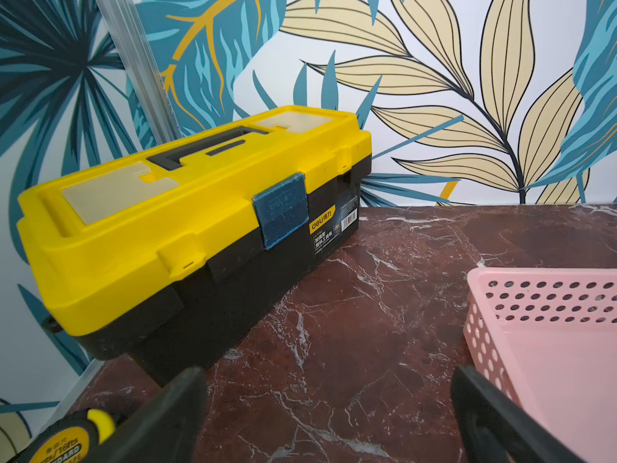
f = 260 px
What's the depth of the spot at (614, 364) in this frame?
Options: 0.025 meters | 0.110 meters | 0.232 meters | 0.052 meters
0.232 meters
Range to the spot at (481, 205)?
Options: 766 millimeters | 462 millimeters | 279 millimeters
462 millimeters
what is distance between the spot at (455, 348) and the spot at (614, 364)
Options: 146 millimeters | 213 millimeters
146 millimeters
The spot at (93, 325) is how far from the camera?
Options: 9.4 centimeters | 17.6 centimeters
17.6 centimeters
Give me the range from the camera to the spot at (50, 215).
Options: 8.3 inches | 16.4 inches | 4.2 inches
8.3 inches
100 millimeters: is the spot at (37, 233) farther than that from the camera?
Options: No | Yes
Yes
